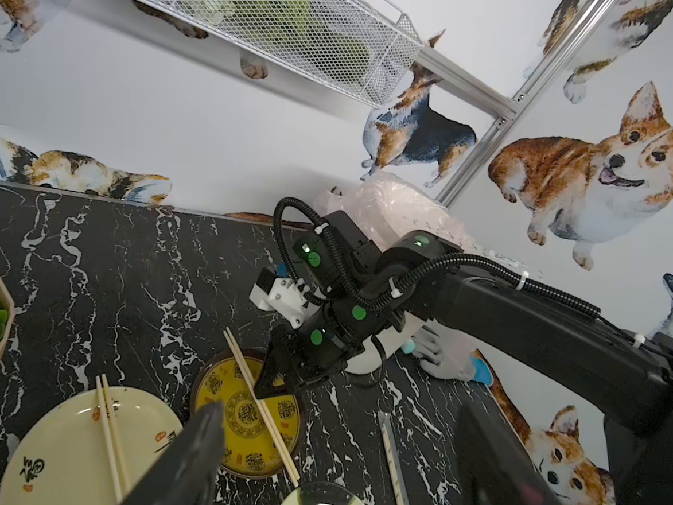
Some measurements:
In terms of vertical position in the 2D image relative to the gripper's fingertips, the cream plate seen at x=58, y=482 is further down.
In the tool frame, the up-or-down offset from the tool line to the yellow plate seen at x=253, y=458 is 34.6 centimeters down.
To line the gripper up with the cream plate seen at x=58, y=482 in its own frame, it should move 24.7 centimeters left and 26.4 centimeters down.
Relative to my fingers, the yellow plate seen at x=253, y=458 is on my left.
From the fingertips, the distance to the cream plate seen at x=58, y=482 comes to 38.6 centimeters.
